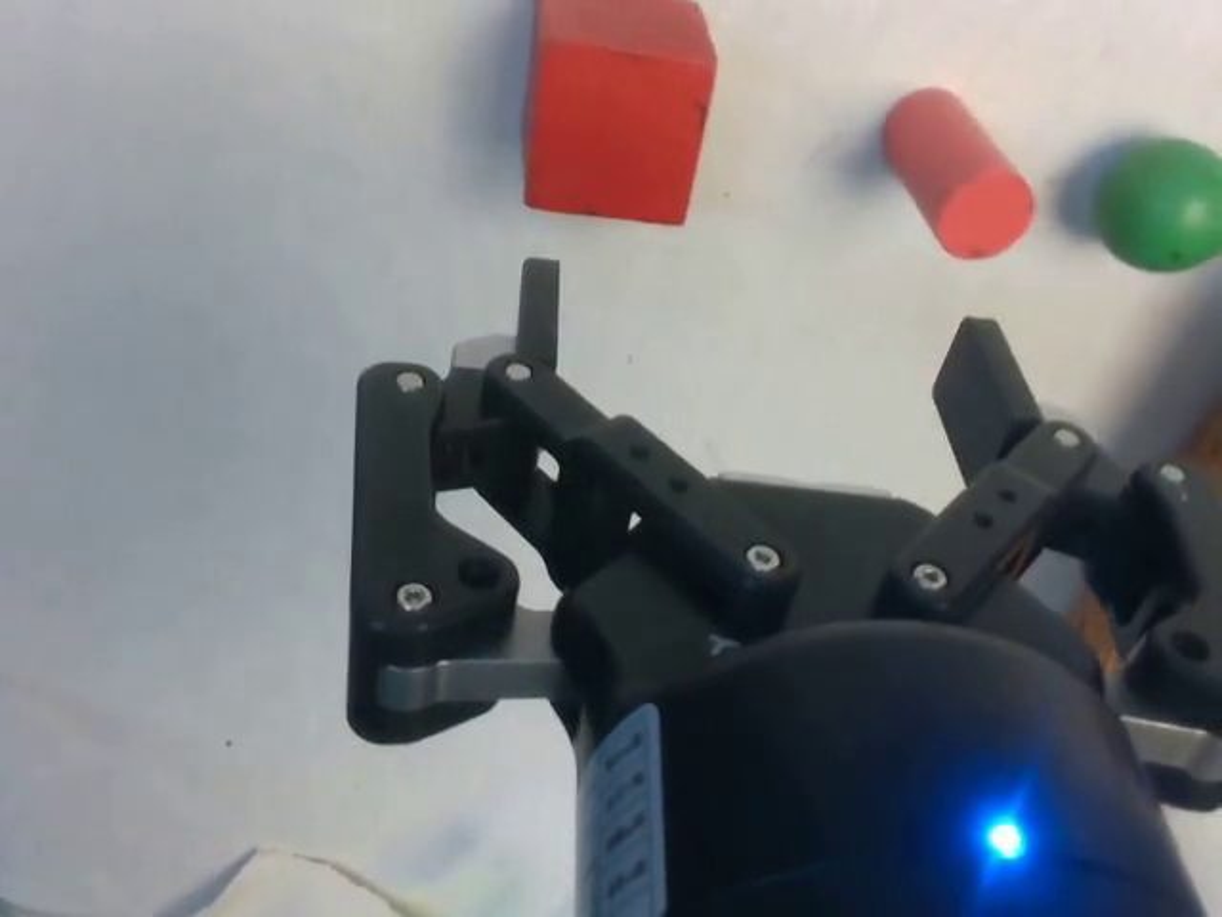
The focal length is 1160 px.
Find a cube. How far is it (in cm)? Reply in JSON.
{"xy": [615, 106], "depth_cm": 32.1}
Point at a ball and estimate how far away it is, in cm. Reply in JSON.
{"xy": [1163, 203], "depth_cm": 37.0}
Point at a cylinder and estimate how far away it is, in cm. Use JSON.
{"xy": [955, 170], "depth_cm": 34.2}
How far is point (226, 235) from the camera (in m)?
0.40
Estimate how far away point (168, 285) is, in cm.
40.5
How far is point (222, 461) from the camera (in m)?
0.46
